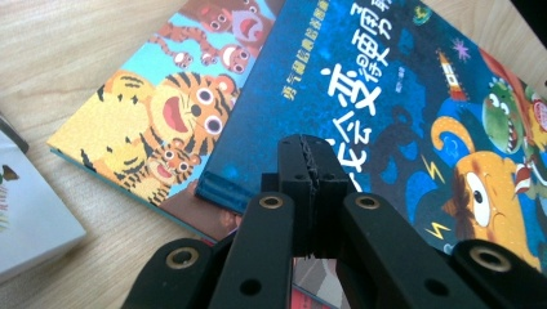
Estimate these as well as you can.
Input: Which sits in front relative to the camera, the blue book at (399, 116) or the spot at (201, 90)?
Output: the spot at (201, 90)
Input: Which sits in front relative to the camera, the spot at (391, 227) or the spot at (308, 18)?
Output: the spot at (391, 227)
Input: Which sits in front relative to the camera, the spot at (268, 16) or the spot at (93, 107)?
Output: the spot at (93, 107)
